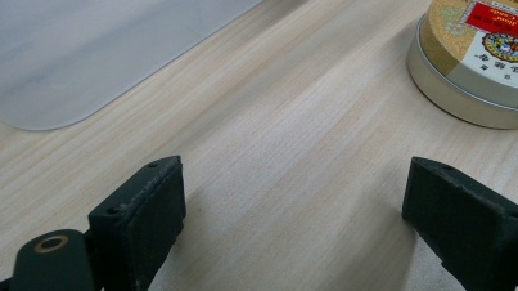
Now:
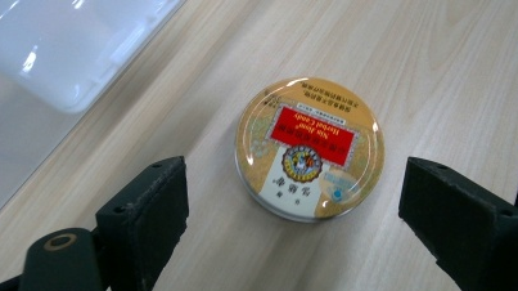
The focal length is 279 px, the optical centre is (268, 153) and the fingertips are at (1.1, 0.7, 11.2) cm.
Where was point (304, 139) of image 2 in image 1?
[505, 29]
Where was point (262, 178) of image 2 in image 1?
[462, 51]
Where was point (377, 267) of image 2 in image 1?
out of view
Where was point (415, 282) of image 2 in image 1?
out of view
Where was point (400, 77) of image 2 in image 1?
out of view
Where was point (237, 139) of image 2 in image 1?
[429, 19]
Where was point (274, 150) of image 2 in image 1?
[471, 32]
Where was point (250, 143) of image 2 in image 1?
[443, 23]
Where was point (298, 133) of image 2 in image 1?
[497, 23]
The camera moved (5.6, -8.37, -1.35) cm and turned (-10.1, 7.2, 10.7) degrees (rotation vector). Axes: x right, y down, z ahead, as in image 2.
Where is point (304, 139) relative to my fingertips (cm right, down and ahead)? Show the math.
Match in image 1: (505, 29)
Lens distortion: small
Corrected for the turn = (505, 29) rotated by (10.1, -7.2, -10.7) degrees = (441, -62)
Parallax in y = -62 - 139 = -201 px
Pixels from centre = -62 - 153 = -215 px
Depth = (focal length * move down - pixels from centre * move ahead) / parallax = (279 * (-8.37) - (-215) * (-1.35)) / (-201) = (-2335.23 - 290.25) / (-201) = -2625.48 / (-201) = 13.1 cm
Right of the camera = (x - centre x) * depth / focal length = (304 - 268) * 13.1 / 279 = 1.7 cm
Down from the camera = (y - centre y) * depth / focal length = (139 - 153) * 13.1 / 279 = -0.7 cm
Offset = (right, down, depth) - fingertips = (1.7, -0.7, 13.1) - (1.1, 0.7, 11.2) = (0.6, -1.4, 1.9) cm
Would closing now pinch that exact spot? no
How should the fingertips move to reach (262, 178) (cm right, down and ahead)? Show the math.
Match in image 1: (462, 51)
Lens distortion: small
Corrected for the turn = (462, 51) rotated by (10.1, -7.2, -10.7) degrees = (402, -32)
Parallax in y = -32 - 178 = -210 px
Pixels from centre = -32 - 153 = -185 px
Depth = (focal length * move down - pixels from centre * move ahead) / parallax = (279 * (-8.37) - (-185) * (-1.35)) / (-210) = (-2335.23 - 249.75) / (-210) = -2584.98 / (-210) = 12.3 cm
Right of the camera = (x - centre x) * depth / focal length = (262 - 268) * 12.3 / 279 = -0.3 cm
Down from the camera = (y - centre y) * depth / focal length = (178 - 153) * 12.3 / 279 = 1.1 cm
Offset = (right, down, depth) - fingertips = (-0.3, 1.1, 12.3) - (1.1, 0.7, 11.2) = (-1.4, 0.4, 1.1) cm
Would closing now pinch that exact spot? maybe
